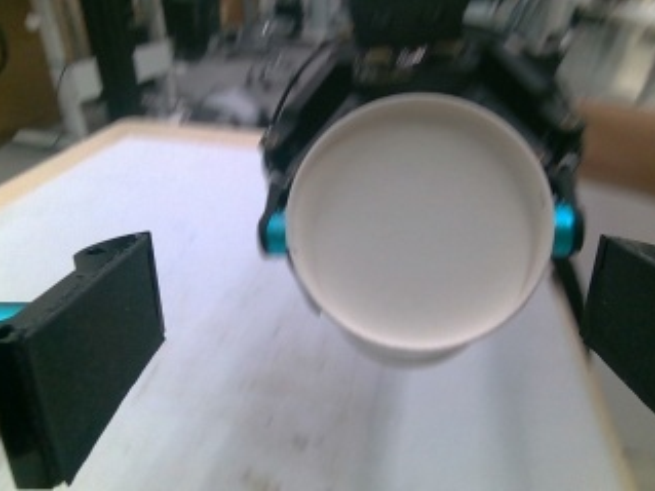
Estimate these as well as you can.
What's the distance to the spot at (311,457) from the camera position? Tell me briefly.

The depth is 229 mm.

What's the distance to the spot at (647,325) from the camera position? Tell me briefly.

The depth is 81 mm.

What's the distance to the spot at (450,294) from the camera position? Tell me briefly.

The depth is 136 mm.

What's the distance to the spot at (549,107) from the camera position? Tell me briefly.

The depth is 157 mm.

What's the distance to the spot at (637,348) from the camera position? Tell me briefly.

The depth is 83 mm.

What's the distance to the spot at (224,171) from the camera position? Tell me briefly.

The depth is 517 mm.

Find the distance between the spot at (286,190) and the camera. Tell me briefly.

Estimated at 163 mm.

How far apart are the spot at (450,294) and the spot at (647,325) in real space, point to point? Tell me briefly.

My estimate is 59 mm.

